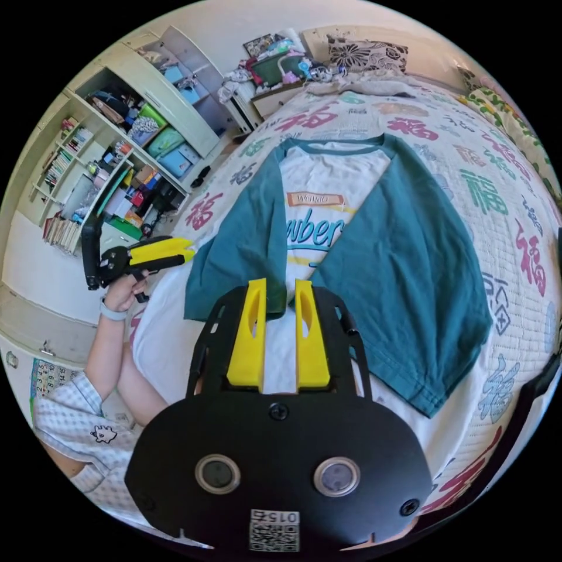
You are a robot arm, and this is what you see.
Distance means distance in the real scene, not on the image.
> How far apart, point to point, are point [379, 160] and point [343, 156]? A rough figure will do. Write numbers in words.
Six centimetres.
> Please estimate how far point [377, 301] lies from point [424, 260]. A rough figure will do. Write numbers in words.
Seven centimetres.
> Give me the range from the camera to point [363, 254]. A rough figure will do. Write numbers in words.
Sixteen centimetres.
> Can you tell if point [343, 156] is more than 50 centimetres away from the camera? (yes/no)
No.
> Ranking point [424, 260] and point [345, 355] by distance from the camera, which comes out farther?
Point [424, 260].
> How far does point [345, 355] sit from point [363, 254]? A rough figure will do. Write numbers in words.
Twelve centimetres.
